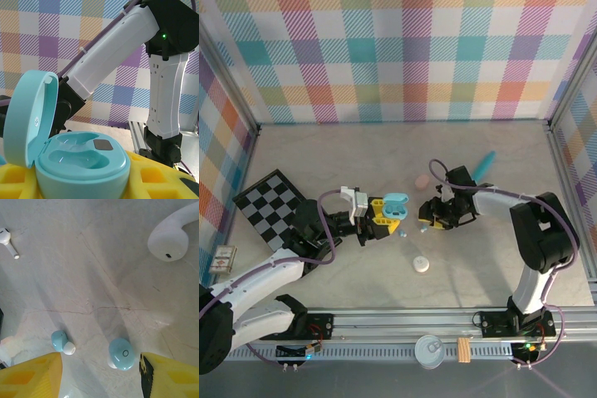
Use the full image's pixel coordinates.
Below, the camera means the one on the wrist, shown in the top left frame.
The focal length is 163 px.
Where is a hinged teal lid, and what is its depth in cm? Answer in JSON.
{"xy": [30, 118], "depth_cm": 6.3}
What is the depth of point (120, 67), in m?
0.69
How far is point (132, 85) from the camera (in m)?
0.71
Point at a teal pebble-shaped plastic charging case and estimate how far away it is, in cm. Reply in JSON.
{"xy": [82, 159], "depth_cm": 7.6}
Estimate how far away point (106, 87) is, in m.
0.73
